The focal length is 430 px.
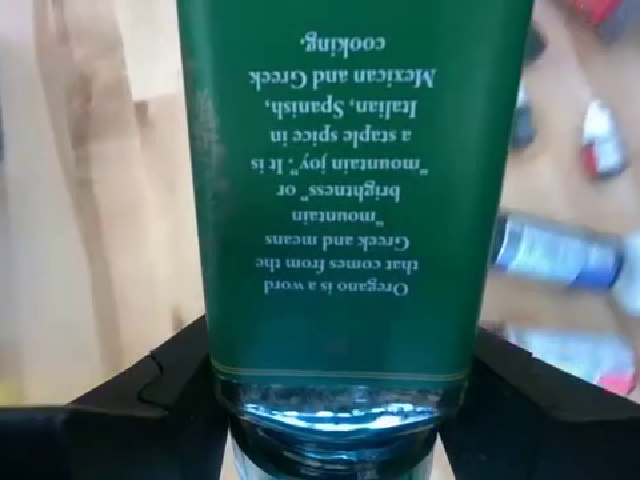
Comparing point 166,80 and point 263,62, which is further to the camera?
point 166,80

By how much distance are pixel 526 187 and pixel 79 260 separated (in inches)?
11.32

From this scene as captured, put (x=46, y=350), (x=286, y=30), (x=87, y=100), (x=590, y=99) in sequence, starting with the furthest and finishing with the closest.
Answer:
(x=590, y=99) → (x=87, y=100) → (x=46, y=350) → (x=286, y=30)

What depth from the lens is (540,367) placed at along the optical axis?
73 millimetres

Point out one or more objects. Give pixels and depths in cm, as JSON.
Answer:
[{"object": "green-labelled spice jar", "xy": [344, 187], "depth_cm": 5.8}]

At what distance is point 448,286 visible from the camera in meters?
0.063

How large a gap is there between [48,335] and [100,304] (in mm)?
34

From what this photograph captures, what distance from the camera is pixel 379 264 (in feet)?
0.202

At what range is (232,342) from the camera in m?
0.066

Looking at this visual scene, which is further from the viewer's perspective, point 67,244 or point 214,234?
point 67,244

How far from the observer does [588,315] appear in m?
0.275

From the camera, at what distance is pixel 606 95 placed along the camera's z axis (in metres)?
0.312

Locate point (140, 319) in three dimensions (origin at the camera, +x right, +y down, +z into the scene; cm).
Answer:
(-10.7, 4.7, 25.0)

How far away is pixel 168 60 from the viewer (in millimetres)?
289

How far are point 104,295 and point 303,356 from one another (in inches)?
8.84

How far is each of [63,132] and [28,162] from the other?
0.095 ft

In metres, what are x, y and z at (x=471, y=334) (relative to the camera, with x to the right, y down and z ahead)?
(0.023, 0.014, 0.067)

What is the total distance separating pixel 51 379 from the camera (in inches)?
9.32
